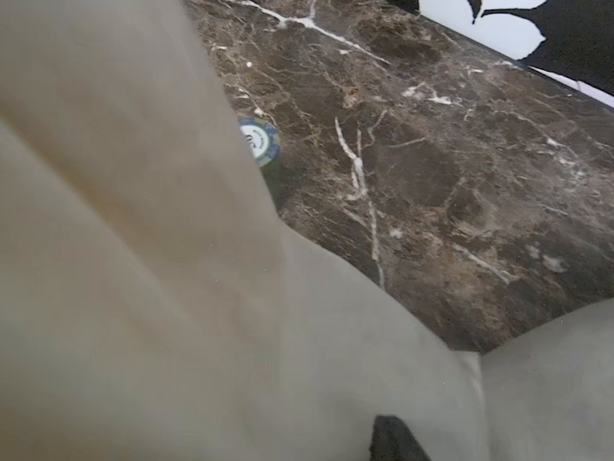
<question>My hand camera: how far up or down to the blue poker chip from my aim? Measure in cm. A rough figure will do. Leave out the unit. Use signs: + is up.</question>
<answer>+2</answer>
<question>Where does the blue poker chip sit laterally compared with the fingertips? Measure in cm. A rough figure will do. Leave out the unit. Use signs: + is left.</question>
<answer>+2</answer>
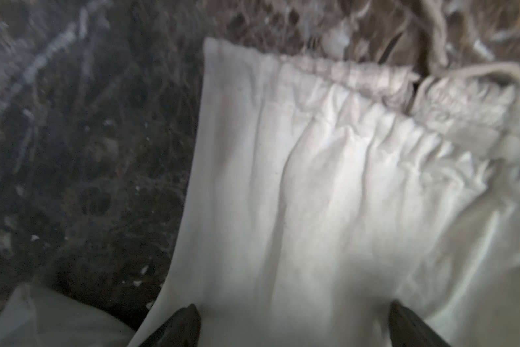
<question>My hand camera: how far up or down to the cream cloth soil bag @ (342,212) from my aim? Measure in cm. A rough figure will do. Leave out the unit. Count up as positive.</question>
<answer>+4</answer>
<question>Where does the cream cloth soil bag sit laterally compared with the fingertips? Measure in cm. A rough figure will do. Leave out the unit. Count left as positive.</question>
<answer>-2</answer>
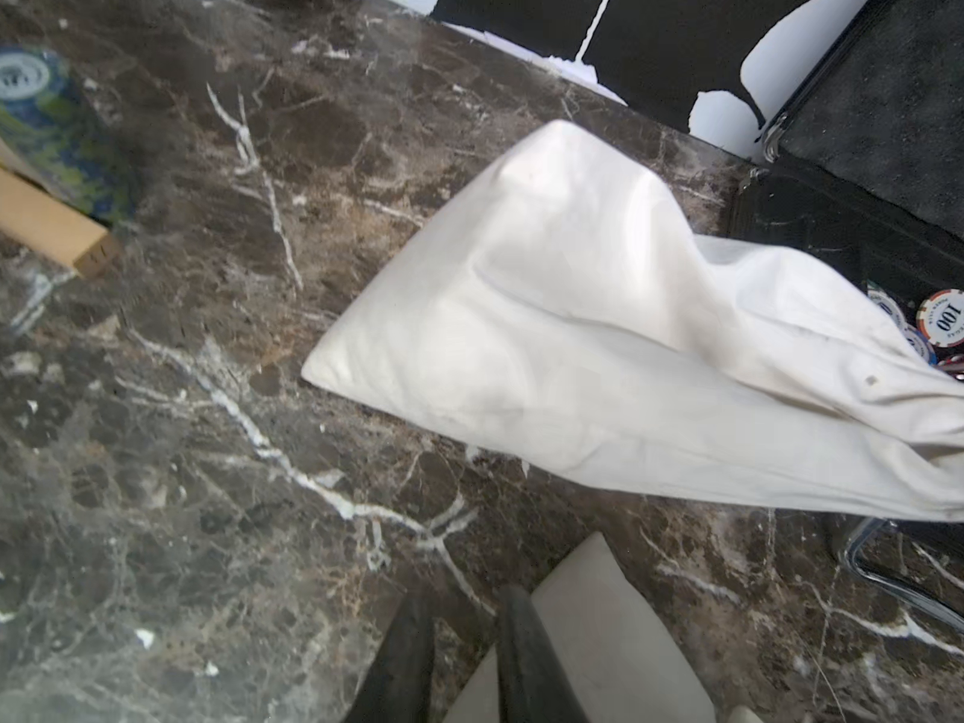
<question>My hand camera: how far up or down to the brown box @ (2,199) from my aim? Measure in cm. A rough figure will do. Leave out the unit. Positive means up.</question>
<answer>+7</answer>
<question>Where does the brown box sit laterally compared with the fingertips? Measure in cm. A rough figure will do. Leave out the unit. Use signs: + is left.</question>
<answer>+24</answer>
